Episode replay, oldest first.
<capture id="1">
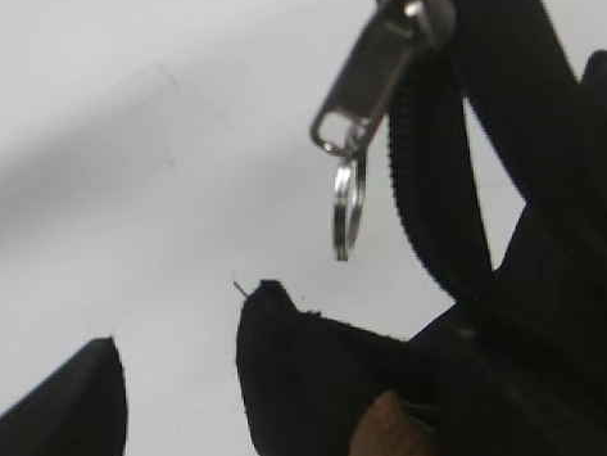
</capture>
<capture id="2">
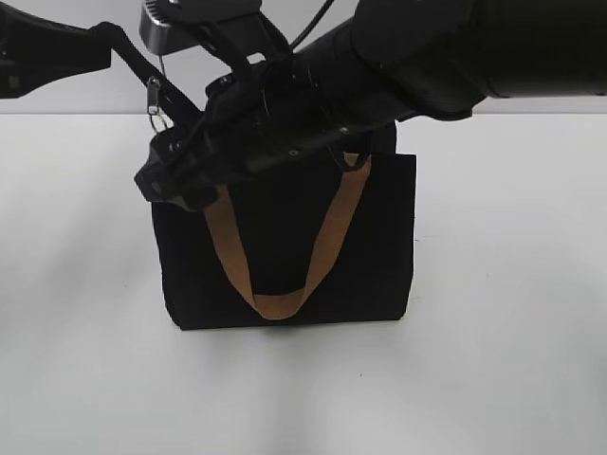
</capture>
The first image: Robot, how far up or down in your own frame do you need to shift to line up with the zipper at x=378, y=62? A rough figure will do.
0.06 metres up

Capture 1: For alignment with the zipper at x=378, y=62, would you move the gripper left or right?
right

